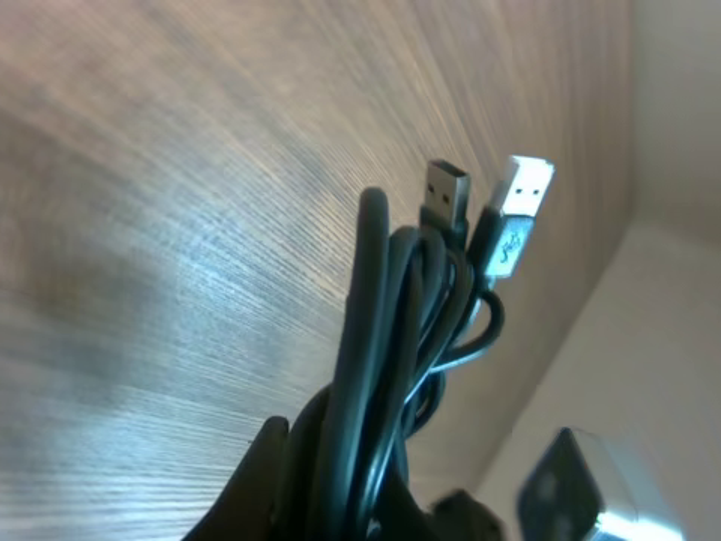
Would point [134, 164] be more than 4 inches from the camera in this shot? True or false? true
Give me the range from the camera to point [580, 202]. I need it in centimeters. 59.7 centimeters
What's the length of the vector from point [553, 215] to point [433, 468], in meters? 0.327 meters
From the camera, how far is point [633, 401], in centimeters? 79.1 centimeters
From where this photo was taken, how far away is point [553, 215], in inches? 21.5 inches
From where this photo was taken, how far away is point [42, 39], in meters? 0.140 meters
